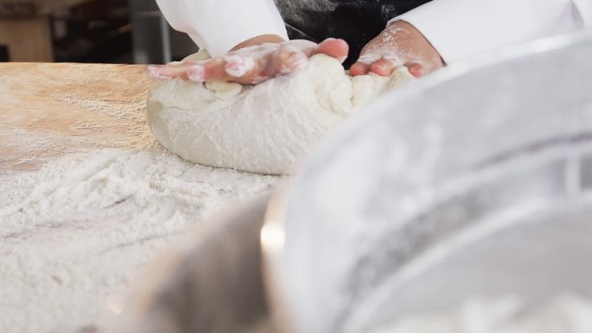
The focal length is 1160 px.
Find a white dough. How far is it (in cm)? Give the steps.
Pixel: (260, 115)
Edge pixels: (154, 133), (411, 75)
Size in the image = sqrt((411 - 154)**2 + (133 - 75)**2) = 263 px
True size ~ 24.0 cm
Distance from the camera = focal length * true size / size in the image = 1160 * 24.0 / 263 = 105.9 cm
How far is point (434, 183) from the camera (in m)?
0.62
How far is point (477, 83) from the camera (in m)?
0.61
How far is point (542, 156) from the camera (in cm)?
63.6
